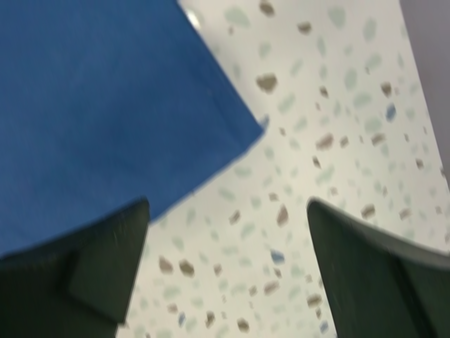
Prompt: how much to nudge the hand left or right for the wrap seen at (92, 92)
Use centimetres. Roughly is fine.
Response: 10 to the left

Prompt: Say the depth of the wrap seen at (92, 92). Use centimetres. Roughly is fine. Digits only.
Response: 21

